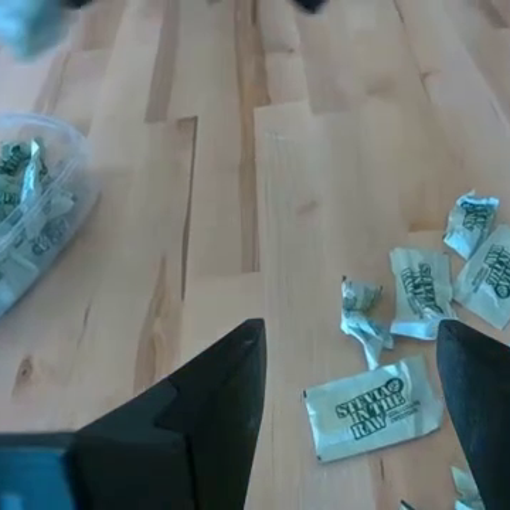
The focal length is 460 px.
Lengthwise, the packet at pixel (374, 410) comes in at around 2 inches.
The depth of the packet at pixel (374, 410) is 8 inches.
